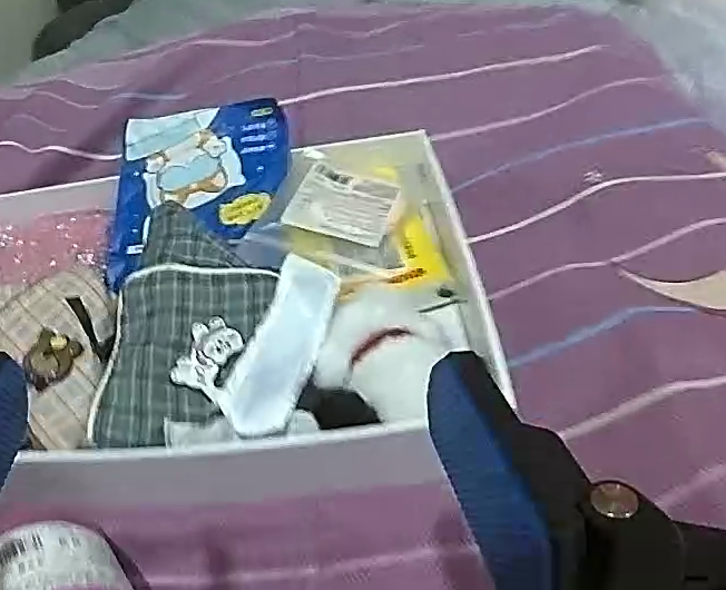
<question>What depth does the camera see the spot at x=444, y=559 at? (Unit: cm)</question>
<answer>Around 22.2 centimetres.</answer>
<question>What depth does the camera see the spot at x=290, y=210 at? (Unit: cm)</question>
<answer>Around 32.9 centimetres.</answer>
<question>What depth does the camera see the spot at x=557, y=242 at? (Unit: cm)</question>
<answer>Around 31.7 centimetres.</answer>
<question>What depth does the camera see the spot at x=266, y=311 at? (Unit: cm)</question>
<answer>Around 26.5 centimetres.</answer>
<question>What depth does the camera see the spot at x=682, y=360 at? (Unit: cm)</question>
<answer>Around 24.8 centimetres.</answer>
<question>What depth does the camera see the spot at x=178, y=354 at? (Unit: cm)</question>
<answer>Around 25.3 centimetres.</answer>
